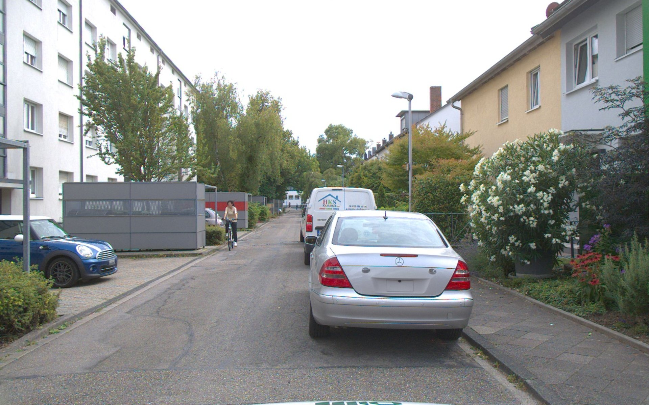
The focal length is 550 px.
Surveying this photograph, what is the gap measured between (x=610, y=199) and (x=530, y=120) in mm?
9852

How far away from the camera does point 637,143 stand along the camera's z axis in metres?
7.82

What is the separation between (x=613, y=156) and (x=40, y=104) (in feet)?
81.0

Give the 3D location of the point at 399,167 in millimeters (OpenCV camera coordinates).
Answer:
(2552, -1100, 20109)

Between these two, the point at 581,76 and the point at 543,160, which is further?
the point at 581,76

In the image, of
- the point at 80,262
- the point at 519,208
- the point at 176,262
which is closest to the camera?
the point at 519,208

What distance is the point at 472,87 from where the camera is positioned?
21849 mm

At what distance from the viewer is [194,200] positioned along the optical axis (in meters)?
18.9

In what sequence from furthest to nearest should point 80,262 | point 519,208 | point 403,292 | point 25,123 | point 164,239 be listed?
1. point 25,123
2. point 164,239
3. point 80,262
4. point 519,208
5. point 403,292

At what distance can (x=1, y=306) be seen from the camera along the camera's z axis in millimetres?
6004

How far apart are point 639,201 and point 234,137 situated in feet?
138

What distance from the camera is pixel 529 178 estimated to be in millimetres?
9236

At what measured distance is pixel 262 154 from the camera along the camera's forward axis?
159ft

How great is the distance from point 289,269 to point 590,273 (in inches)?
284

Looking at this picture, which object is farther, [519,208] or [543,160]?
[543,160]

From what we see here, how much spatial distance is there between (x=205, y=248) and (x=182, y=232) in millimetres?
1541

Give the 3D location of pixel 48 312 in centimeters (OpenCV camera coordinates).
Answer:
(-357, 136, 692)

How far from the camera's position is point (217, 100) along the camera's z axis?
48848 millimetres

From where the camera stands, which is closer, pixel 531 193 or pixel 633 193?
pixel 633 193

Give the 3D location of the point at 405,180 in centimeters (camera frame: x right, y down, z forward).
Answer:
(268, -63, 1920)

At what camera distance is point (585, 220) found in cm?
941

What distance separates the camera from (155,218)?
1877 cm

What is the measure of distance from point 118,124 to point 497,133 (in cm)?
1584
